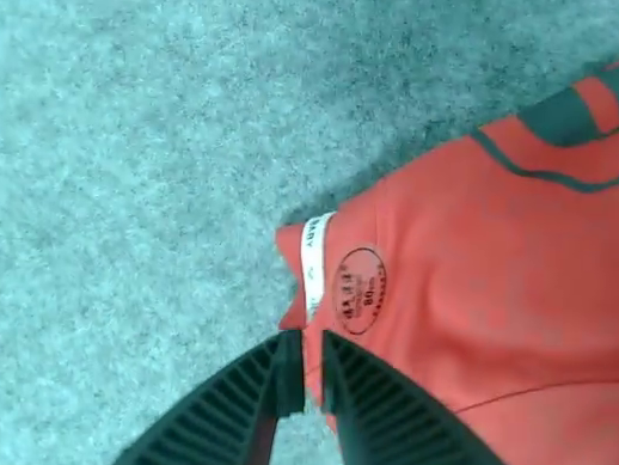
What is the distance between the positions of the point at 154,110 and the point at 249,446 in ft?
0.567

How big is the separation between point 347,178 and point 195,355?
105mm

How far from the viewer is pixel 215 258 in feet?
0.772

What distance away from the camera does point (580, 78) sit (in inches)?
7.82

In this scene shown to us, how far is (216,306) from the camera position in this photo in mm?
238

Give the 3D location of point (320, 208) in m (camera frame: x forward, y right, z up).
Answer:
(0.225, 0.005, 0.010)

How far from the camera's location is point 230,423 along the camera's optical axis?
0.098 meters

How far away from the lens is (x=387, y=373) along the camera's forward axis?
112mm

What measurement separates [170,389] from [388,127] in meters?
0.152

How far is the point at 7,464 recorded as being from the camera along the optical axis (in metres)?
0.272

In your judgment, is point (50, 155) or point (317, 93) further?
point (50, 155)

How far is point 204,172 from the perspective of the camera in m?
0.231

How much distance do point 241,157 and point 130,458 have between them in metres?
0.155

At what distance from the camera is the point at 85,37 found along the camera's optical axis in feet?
0.763

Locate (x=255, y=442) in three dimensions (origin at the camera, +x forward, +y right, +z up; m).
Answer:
(0.098, -0.010, -0.038)

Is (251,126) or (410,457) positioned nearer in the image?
(410,457)

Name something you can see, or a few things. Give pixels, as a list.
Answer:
- red shirt [528, 277]

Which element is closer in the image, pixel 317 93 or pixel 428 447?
pixel 428 447
